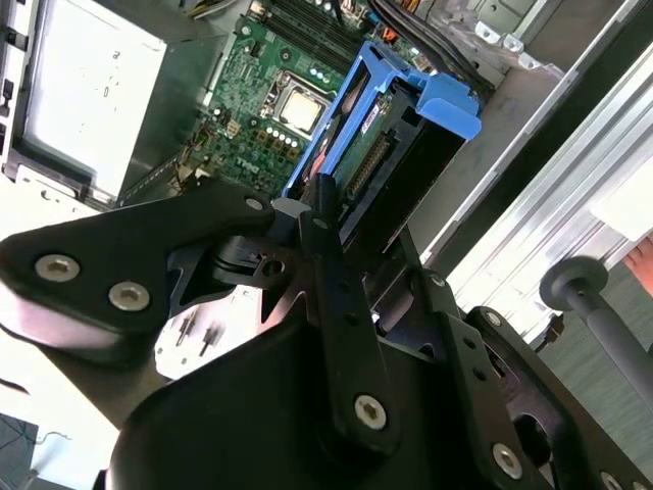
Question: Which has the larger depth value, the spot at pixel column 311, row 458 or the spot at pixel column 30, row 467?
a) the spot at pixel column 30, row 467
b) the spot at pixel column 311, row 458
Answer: a

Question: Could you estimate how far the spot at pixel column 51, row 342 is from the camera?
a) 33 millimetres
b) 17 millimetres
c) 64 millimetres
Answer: c

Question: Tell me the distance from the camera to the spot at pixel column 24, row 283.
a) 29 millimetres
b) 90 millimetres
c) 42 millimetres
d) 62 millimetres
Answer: d

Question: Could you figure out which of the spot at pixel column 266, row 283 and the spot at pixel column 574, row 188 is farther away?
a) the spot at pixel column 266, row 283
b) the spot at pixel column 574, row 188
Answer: b

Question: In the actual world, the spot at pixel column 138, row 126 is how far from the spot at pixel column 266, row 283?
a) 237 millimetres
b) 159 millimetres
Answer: a

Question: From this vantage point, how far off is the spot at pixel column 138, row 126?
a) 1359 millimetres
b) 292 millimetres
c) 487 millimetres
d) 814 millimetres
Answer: b

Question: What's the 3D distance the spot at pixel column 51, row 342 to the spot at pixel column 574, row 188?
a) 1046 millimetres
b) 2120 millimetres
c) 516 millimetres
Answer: c

